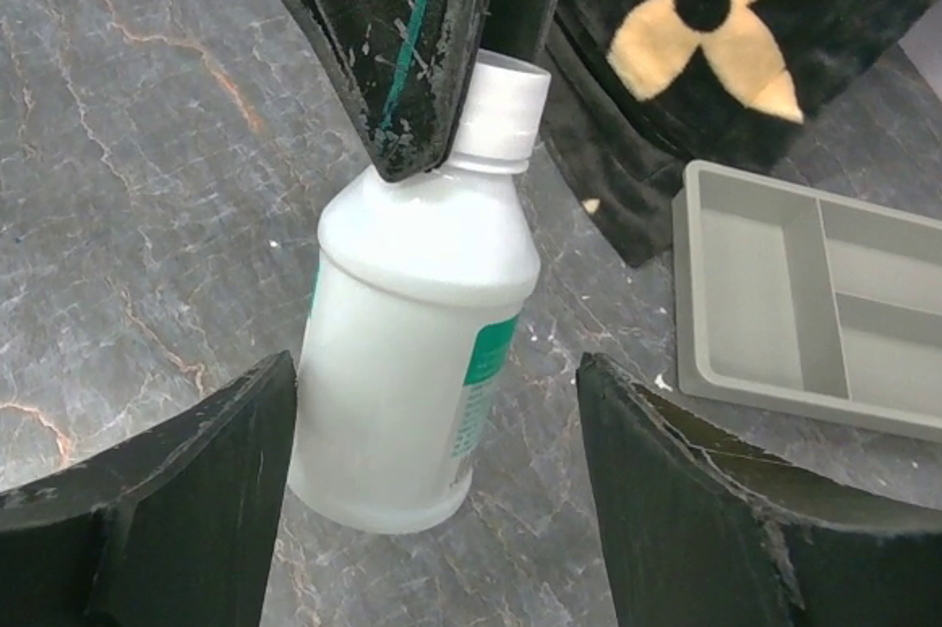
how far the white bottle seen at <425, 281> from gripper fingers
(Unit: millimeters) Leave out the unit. 30
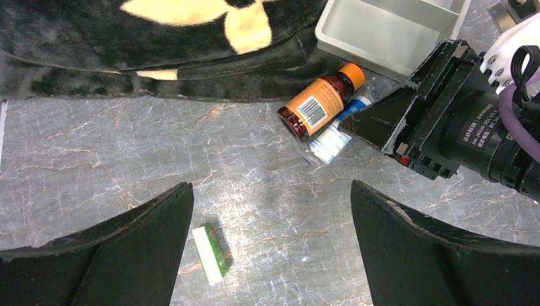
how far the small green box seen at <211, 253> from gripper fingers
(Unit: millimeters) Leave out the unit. 168
